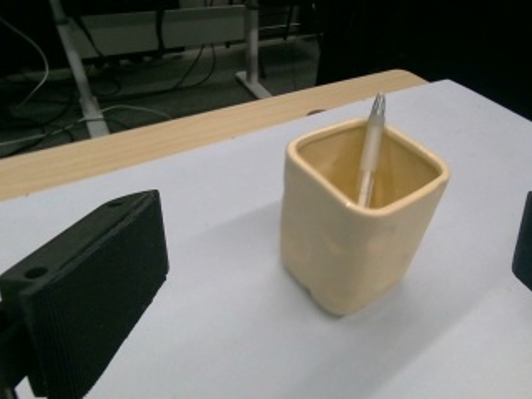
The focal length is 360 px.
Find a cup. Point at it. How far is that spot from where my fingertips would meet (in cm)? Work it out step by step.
Where the fingertips would meet: at (348, 206), depth ≈ 11.2 cm
Cup: at (359, 215), depth ≈ 18.8 cm
Forward = object depth - fingertip depth = 18.8 - 11.2 = 7.6 cm
Right of the fingertips ≈ 1.3 cm
Down from the fingertips ≈ 0.6 cm
Total distance = √(forward² + right² + down²) = √(7.6² + 1.3² + 0.6²) = 7.7 cm
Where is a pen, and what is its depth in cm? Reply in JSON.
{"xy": [371, 150], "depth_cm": 24.2}
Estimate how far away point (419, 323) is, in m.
0.27
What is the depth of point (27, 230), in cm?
28.8
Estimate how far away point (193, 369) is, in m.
0.22
